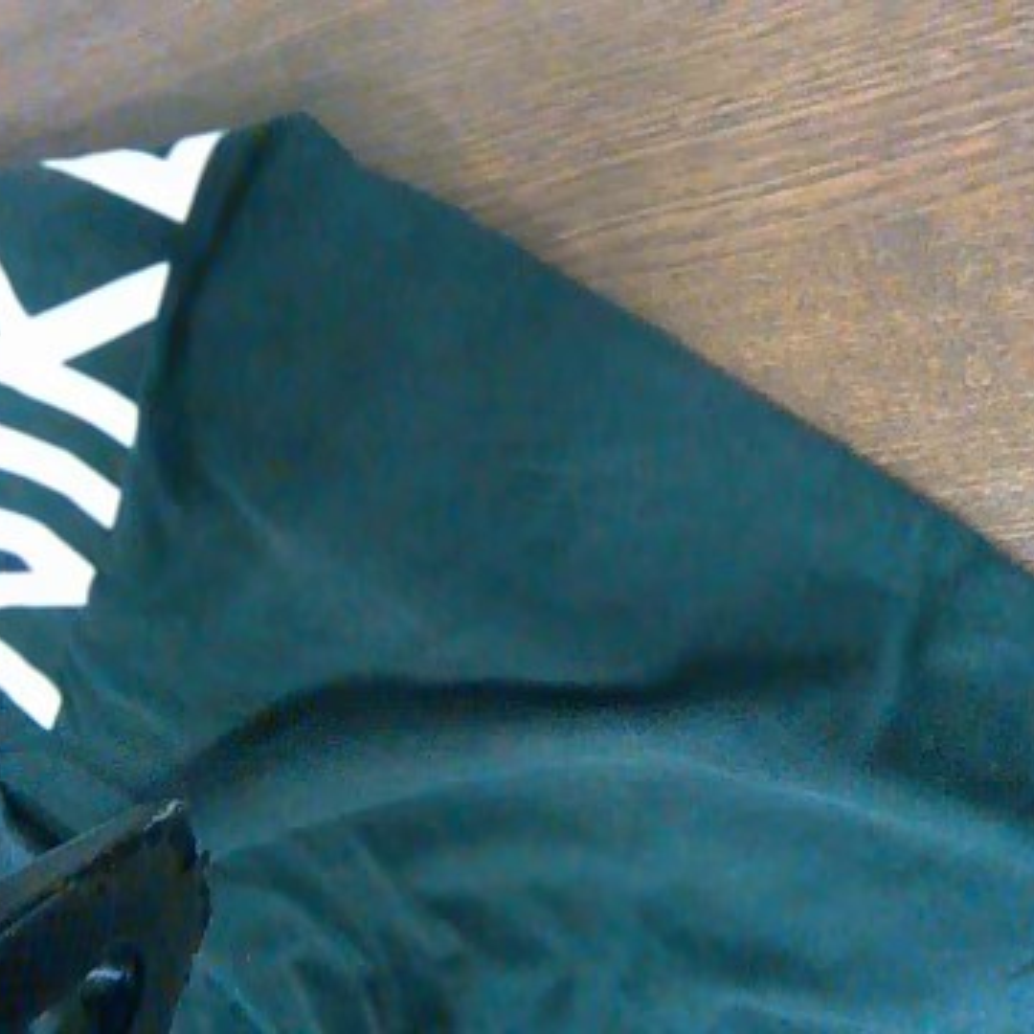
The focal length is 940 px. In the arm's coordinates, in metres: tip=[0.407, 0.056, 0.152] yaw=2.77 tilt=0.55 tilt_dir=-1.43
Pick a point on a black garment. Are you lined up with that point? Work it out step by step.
Black garment: pixel (639, 736)
Going straight down, the gripper lands at: (811, 671)
Offset right in the picture ≈ -0.049 m
Offset up in the picture ≈ -0.020 m
Picture right, in the arm's axes = (cos(yaw), sin(yaw)) = (cos(2.77), sin(2.77)) = (-0.932, 0.363)
Picture up, in the arm's axes = (-sin(yaw), cos(yaw)) = (-0.363, -0.932)
Move = offset right × picture right + offset up × picture up = -0.049 × (-0.932, 0.363) + (-0.020) × (-0.363, -0.932) = (0.053, 0.001) m
New position = tip + move = (0.407, 0.056) + (0.053, 0.001) = (0.460, 0.057) m
Length of the move = √(0.053² + 0.001²) = 0.053 m
Lined up (within 0.02 m)? 0.053 ≥ 0.02, so no
